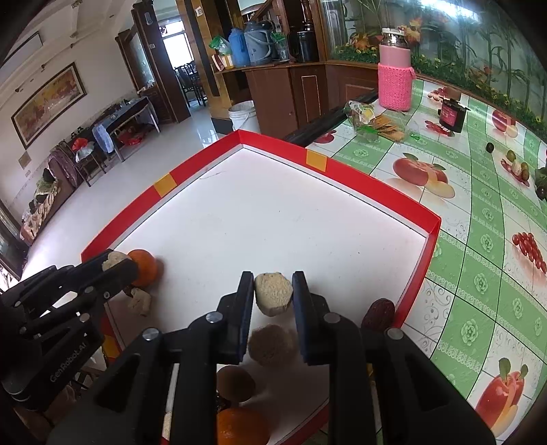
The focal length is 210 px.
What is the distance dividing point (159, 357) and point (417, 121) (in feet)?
1.57

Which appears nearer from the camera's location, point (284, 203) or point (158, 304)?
point (158, 304)

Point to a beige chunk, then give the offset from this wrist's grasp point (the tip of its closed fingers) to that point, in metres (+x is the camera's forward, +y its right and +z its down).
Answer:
[274,293], offset (-0.015, 0.000, 0.001)

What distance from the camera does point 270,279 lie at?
11.9 cm

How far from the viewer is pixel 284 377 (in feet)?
0.36

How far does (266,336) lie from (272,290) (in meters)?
0.03

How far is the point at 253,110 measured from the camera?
1606mm

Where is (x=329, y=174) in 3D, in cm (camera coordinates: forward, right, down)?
(20.3, 5.8, -5.1)

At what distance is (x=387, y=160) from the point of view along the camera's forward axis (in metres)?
0.24

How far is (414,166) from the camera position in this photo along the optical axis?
0.22 meters

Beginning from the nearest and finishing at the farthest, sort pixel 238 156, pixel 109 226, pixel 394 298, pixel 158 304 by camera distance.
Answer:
1. pixel 394 298
2. pixel 158 304
3. pixel 109 226
4. pixel 238 156

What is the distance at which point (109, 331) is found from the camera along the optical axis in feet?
0.42

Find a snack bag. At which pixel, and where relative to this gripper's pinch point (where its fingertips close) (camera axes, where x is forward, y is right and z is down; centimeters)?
(373, 122), offset (11.0, 13.9, -17.9)

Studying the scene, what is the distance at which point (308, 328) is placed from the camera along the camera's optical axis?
0.07 metres

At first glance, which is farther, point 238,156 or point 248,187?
point 238,156

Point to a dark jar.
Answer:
(452, 115)

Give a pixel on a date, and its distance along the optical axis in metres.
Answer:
(378,313), 0.112 metres

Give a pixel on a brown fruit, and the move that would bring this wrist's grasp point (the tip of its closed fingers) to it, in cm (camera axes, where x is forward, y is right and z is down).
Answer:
(236, 383), offset (-3.5, -2.1, 5.4)

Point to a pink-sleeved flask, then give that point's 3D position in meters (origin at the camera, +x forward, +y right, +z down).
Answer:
[395, 74], at (0.275, 0.241, -0.294)

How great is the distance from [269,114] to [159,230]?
156.0 cm

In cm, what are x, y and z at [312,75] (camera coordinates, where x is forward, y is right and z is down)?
(110.5, 27.1, -97.9)

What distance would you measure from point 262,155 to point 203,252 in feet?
0.47

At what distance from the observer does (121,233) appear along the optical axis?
0.663ft
